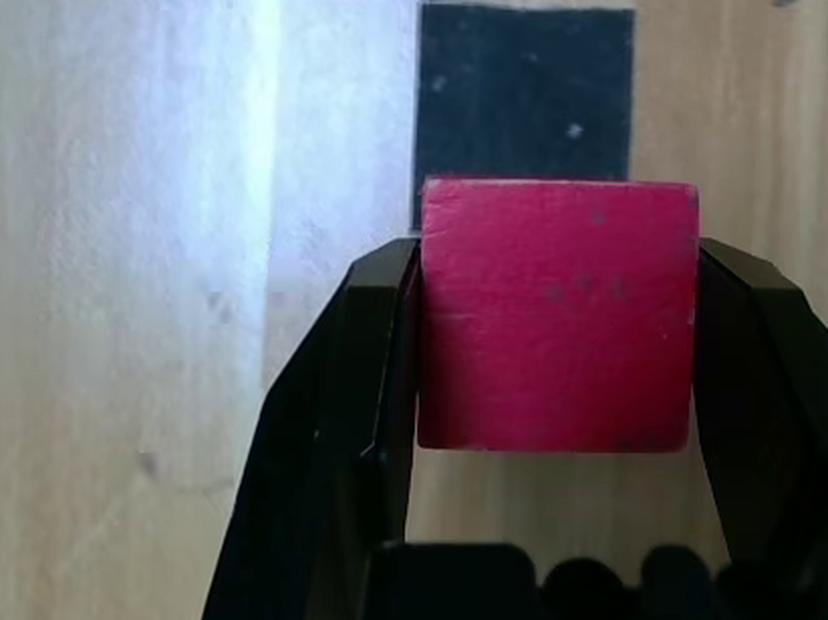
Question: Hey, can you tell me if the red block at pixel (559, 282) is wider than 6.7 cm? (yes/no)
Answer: no

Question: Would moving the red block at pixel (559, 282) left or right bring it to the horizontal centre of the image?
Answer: left

